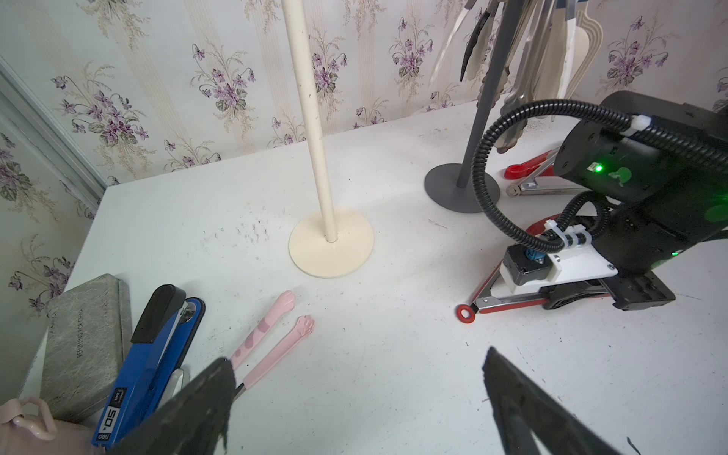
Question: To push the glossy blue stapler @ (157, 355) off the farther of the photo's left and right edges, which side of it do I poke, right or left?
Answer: Left.

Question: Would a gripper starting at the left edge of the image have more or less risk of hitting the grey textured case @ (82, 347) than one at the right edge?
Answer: More.

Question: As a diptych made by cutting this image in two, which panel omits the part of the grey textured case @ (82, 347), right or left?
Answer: Right.

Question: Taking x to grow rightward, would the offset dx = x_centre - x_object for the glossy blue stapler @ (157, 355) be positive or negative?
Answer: Positive.

